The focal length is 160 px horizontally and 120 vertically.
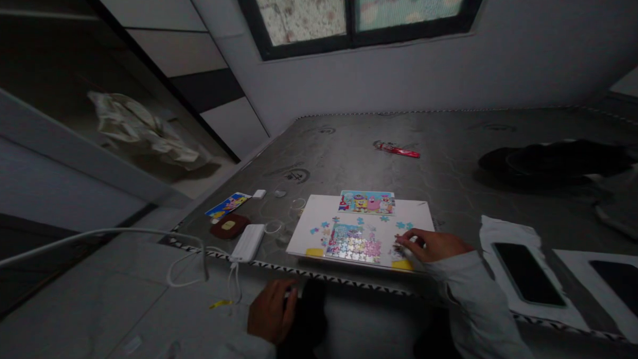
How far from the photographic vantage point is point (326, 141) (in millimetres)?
1060

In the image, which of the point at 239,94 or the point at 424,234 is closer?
the point at 424,234

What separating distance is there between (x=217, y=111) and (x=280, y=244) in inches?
50.84

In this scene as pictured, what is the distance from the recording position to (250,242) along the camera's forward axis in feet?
1.83

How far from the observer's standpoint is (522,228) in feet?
1.40

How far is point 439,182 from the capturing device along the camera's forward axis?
619mm

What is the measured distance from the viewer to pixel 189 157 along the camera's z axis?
1288 mm

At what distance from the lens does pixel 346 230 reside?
411 millimetres

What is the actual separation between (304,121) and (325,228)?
1.30m

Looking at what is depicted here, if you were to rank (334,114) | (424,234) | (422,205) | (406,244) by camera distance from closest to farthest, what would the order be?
(424,234)
(406,244)
(422,205)
(334,114)

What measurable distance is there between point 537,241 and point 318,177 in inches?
29.64

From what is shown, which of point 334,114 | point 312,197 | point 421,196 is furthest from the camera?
point 334,114

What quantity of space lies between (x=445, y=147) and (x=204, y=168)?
71.59 inches

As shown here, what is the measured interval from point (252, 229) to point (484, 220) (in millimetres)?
766

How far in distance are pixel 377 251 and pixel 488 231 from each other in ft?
1.24

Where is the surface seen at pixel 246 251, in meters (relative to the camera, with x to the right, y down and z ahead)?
(-0.226, 0.301, 0.538)

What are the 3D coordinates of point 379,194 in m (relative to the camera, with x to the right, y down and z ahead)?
(0.182, 0.061, 0.474)

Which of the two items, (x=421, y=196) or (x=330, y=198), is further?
(x=421, y=196)

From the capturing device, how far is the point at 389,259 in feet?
1.12

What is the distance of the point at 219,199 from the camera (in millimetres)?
786

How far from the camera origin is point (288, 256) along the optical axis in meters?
0.52

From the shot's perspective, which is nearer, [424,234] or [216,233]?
[424,234]

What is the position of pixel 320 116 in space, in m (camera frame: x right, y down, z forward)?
(0.017, -0.708, 1.417)
